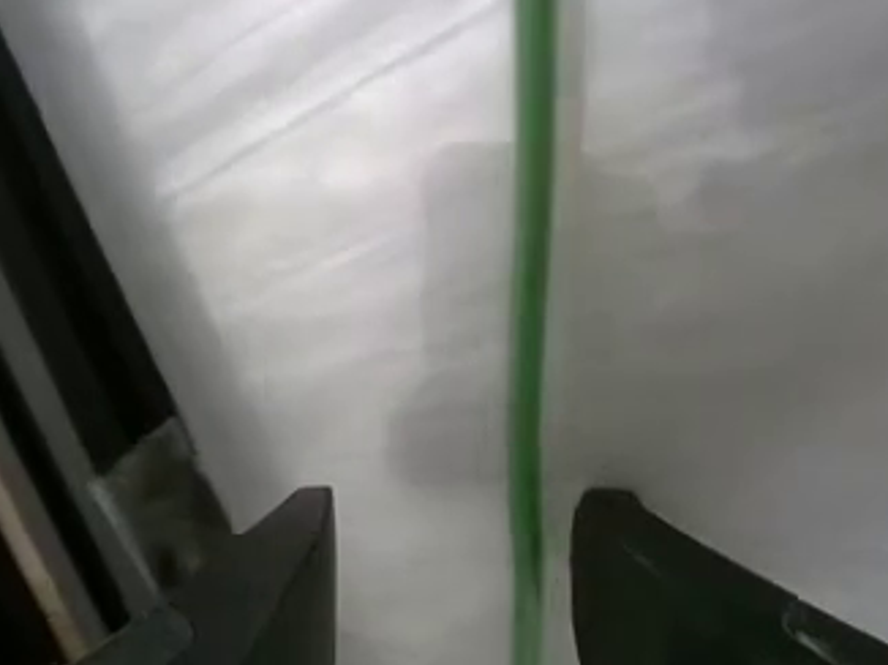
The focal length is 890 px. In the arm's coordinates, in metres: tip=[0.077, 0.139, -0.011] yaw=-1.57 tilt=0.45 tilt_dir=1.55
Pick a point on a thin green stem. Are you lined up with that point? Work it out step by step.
Thin green stem: at (529, 314)
Where the gripper would land: (474, 507)
Offset right in the picture ≈ 0.006 m
Offset up in the picture ≈ 0.027 m
Picture right, in the arm's axes = (cos(yaw), sin(yaw)) = (cos(-1.57), sin(-1.57)) = (0.001, -1.000)
Picture up, in the arm's axes = (-sin(yaw), cos(yaw)) = (1.000, 0.001)
Move = offset right · picture right + offset up · picture up = 0.006 · (0.001, -1.000) + 0.027 · (1.000, 0.001) = (0.027, -0.006) m
New position = tip + move = (0.077, 0.139) + (0.027, -0.006) = (0.104, 0.133) m
Distance to move = √(0.027² + (-0.006)²) = 0.028 m
Lined up (within 0.02 m)? 0.028 ≥ 0.02, so no
